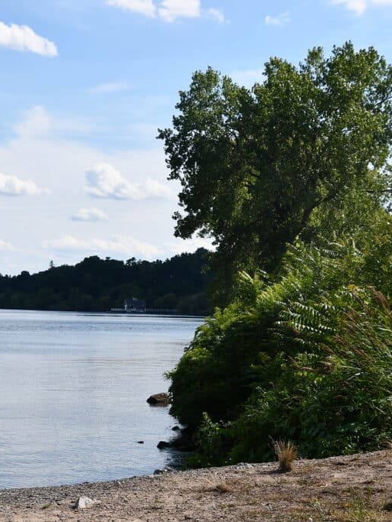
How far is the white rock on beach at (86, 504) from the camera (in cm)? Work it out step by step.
Edges: (75, 508), (98, 500)
Real size ≈ 28.7 cm
Apparent size = √((98 - 75)² + (508 - 500)²) = 24 px
Focal length ≈ 860 px
Depth = focal length · real size / apparent size = 860 · 28.7 / 24 = 1028.4 cm
